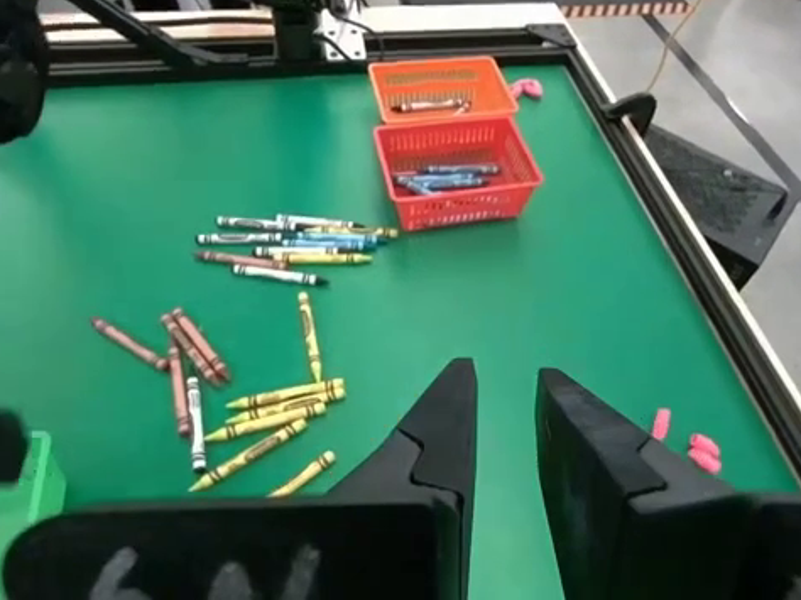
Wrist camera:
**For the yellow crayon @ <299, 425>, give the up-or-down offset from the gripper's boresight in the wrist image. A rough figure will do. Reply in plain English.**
Relative to where the jaws point in the wrist view, the yellow crayon @ <299, 425> is 19 cm down.

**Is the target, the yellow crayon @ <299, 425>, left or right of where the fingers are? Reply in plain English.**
Relative to my fingers, the yellow crayon @ <299, 425> is on my left.

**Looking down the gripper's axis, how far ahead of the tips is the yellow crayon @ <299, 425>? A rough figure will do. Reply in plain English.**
Depth-wise, along the approach, the yellow crayon @ <299, 425> lies in front of the fingers by 26 cm.

